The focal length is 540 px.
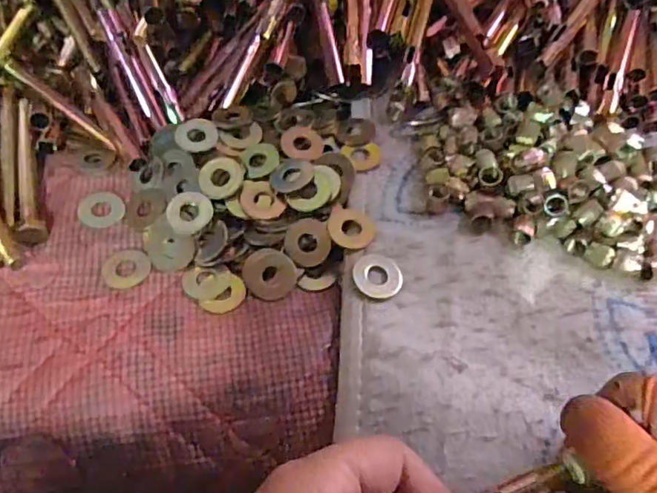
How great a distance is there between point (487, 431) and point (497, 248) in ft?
0.310

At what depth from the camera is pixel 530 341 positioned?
264mm

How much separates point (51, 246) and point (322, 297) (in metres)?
0.146

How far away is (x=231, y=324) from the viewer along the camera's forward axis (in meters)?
0.264

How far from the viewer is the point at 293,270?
0.279m

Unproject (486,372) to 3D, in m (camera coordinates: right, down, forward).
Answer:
(0.073, 0.058, 0.255)

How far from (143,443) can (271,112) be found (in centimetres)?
20.0

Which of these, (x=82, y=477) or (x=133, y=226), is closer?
(x=82, y=477)

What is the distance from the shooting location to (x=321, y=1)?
0.339 m

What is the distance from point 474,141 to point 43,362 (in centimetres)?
25.1

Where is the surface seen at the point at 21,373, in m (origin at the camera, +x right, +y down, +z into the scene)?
(-0.141, 0.058, 0.244)

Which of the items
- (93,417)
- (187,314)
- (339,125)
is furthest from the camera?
(339,125)

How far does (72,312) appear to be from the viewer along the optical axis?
0.859ft

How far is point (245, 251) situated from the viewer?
0.286 metres

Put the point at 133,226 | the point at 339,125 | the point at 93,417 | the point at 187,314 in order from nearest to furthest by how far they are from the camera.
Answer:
the point at 93,417, the point at 187,314, the point at 133,226, the point at 339,125

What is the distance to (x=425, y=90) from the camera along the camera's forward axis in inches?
13.55

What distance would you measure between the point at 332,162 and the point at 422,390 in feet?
0.437

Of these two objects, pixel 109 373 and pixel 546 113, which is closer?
pixel 109 373

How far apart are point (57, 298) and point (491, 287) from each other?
8.47 inches

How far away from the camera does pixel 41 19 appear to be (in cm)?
37.0

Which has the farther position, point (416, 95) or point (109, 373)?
point (416, 95)

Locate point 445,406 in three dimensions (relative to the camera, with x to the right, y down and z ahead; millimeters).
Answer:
(51, 70, 241)

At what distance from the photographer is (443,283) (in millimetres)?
274
